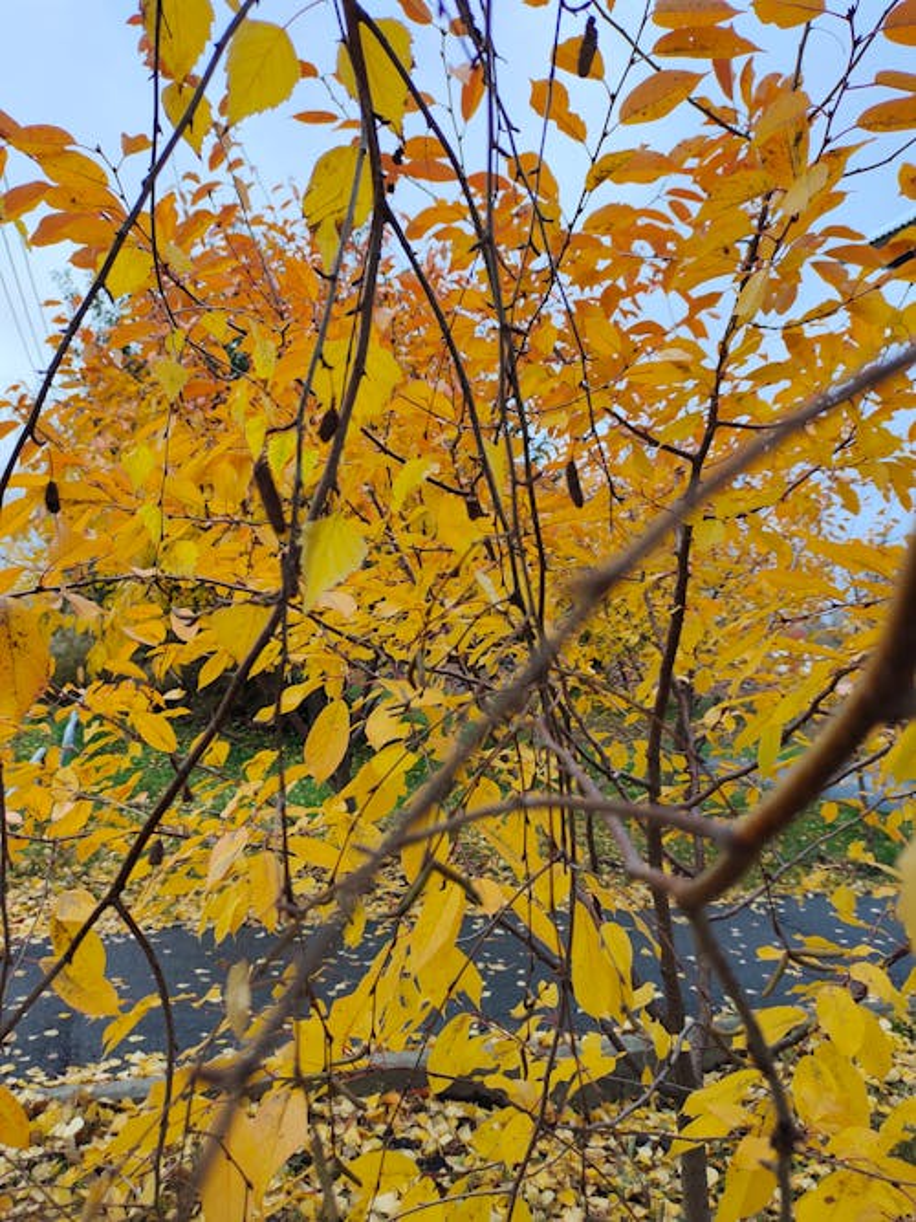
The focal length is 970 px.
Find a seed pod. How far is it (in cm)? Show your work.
Location: (270, 495)
Edge pixels: (259, 458), (281, 534)
Apparent size = √((281 - 259)² + (534 - 458)²) = 79 px
Real size ≈ 3.1 cm
Depth = focal length · real size / apparent size = 970 · 3.1 / 79 = 38.1 cm
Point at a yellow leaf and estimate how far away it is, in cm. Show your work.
Location: (336, 196)
Edge pixels: (325, 266), (347, 145)
Apparent size = √((347 - 325)² + (266 - 145)²) = 123 px
Real size ≈ 5.1 cm
Depth = focal length · real size / apparent size = 970 · 5.1 / 123 = 40.2 cm
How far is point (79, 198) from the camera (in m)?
0.493
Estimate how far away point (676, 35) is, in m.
0.493
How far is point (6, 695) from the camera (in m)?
0.450
